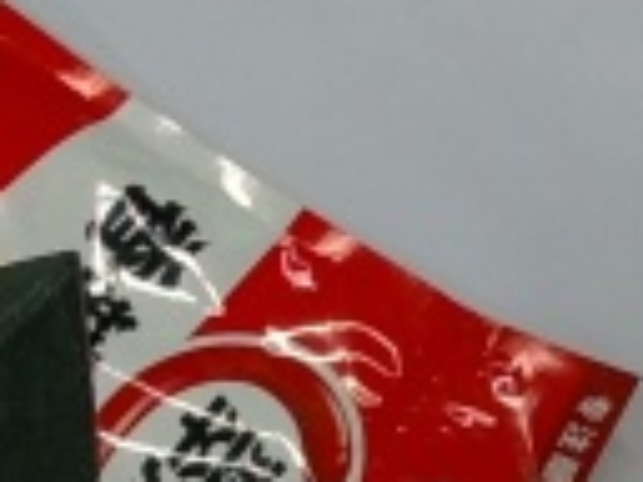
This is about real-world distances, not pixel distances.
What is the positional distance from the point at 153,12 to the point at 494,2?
0.107m

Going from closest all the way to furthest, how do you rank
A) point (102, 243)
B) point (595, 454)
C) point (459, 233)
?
point (595, 454)
point (102, 243)
point (459, 233)

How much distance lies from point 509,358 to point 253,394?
0.064 meters

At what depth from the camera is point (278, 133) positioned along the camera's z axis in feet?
1.022

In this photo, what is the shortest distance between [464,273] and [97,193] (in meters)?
0.098

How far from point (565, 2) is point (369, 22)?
0.067 metres

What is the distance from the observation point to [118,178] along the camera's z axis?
0.942 feet

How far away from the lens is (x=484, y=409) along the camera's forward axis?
0.263 m

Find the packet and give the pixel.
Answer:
[113, 449]

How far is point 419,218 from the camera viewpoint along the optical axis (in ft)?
0.989

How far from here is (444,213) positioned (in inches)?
11.91

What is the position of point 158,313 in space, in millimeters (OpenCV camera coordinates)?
(-39, 18, 274)

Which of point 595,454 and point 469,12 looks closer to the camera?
point 595,454

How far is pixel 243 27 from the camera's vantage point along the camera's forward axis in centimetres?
33.1

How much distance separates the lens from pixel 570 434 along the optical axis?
25.5cm

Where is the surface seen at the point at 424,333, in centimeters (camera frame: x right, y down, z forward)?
(2.7, 2.4, 27.9)

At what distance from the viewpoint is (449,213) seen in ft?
0.994
